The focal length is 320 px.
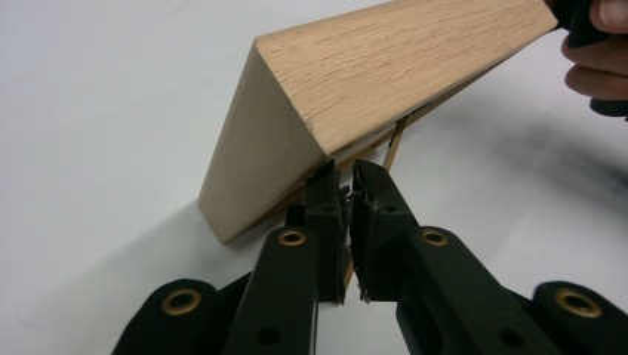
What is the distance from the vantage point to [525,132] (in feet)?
0.867

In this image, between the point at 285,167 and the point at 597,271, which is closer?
the point at 285,167

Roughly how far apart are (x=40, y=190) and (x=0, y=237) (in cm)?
2.8

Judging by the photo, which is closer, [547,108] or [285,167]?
[285,167]

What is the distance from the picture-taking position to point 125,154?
0.187m

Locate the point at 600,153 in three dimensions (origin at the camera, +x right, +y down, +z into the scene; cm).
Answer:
(23.7, -2.1, 26.4)

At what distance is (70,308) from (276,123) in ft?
0.428

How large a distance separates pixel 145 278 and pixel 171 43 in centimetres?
19.9

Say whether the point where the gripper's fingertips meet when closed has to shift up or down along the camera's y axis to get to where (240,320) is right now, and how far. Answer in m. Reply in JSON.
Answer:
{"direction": "down", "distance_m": 0.020}

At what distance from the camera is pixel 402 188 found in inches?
8.06

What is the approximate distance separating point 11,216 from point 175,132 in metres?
0.090

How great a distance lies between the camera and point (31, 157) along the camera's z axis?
0.577 feet

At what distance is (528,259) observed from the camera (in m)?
0.186

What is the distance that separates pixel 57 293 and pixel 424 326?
0.153m

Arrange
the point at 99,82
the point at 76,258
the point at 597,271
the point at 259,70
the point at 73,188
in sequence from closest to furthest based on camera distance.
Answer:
the point at 259,70 → the point at 76,258 → the point at 73,188 → the point at 597,271 → the point at 99,82

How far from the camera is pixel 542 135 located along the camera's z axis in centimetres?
26.6

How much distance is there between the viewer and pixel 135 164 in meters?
0.183

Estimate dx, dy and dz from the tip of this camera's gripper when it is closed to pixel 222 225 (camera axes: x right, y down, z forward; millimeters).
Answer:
(-52, 20, 37)

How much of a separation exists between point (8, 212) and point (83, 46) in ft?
0.483

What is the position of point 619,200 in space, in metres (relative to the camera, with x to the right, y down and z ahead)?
(0.221, 0.016, 0.231)

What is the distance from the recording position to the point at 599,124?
0.290 m

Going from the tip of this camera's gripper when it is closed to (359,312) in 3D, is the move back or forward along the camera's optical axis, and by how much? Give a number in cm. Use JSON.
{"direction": "forward", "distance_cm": 4.0}

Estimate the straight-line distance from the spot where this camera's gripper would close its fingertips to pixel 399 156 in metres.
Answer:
0.123

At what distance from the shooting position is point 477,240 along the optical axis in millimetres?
189

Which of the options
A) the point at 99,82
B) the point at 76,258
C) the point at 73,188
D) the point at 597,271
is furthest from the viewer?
the point at 99,82

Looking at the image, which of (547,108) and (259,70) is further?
(547,108)

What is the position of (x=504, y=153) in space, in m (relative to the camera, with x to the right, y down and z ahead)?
(0.145, -0.019, 0.244)
